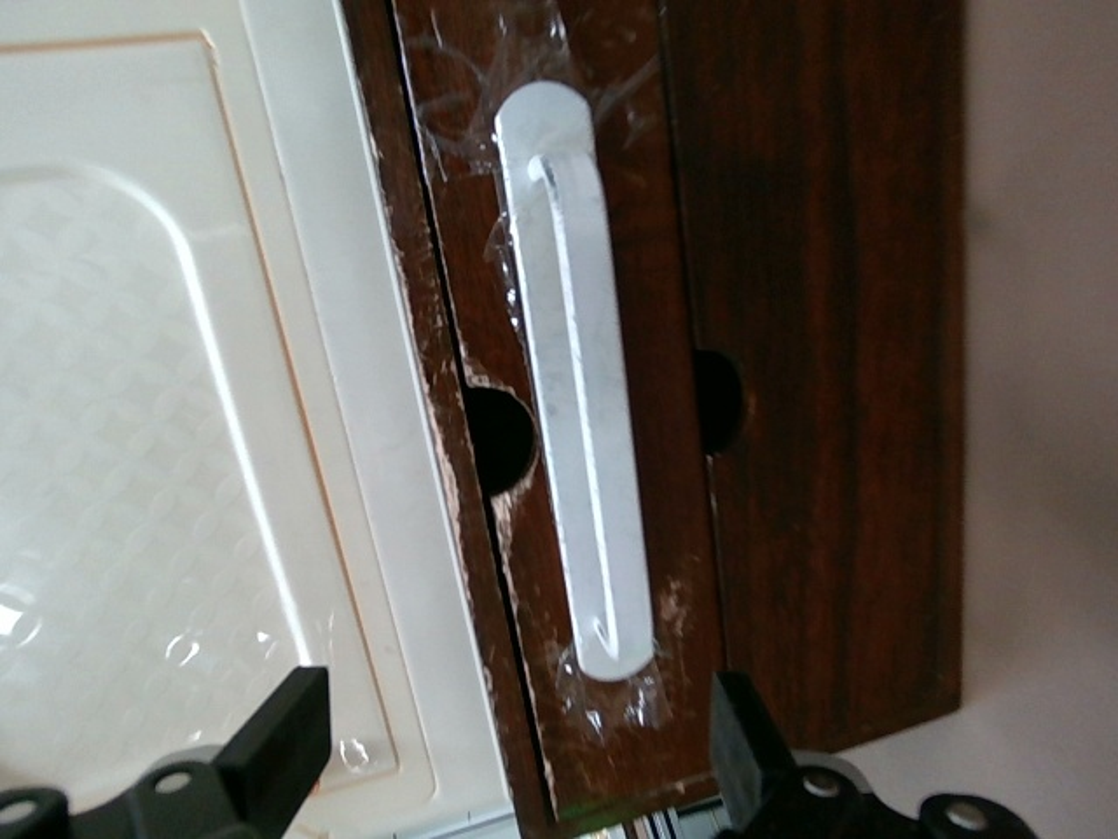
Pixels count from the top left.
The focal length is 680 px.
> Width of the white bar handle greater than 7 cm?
nope
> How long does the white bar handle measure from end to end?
21.1 cm
